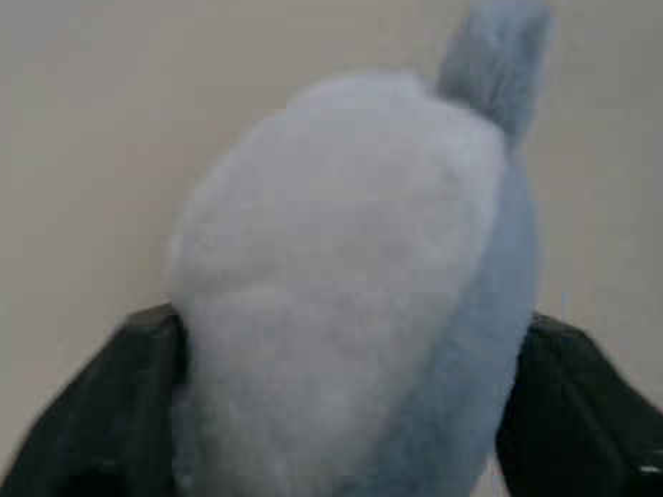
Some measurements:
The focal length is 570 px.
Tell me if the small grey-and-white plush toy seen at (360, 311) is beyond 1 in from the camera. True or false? true
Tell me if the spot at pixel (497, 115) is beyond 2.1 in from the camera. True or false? true
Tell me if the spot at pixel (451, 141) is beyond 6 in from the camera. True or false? false
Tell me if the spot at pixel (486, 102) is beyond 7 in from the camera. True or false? false
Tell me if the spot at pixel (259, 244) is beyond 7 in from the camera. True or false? false
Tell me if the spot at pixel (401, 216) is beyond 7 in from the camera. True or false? false
